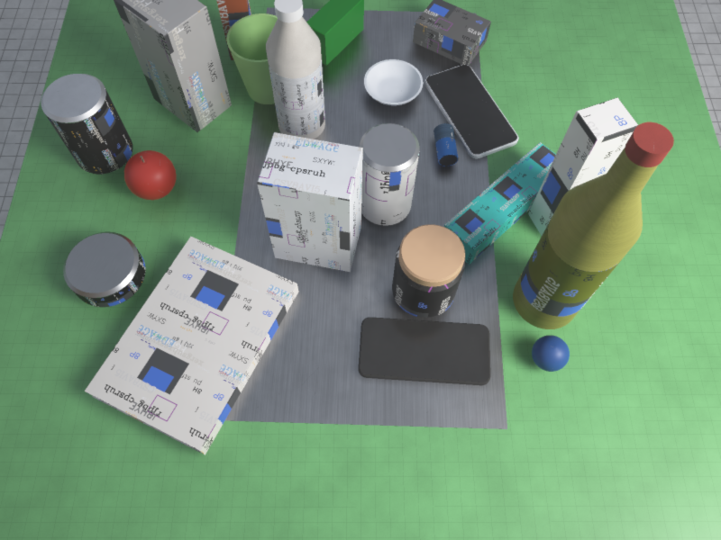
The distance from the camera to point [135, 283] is 29 inches.
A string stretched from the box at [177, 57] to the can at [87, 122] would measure 5 inches.
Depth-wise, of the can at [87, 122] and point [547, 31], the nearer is the can at [87, 122].
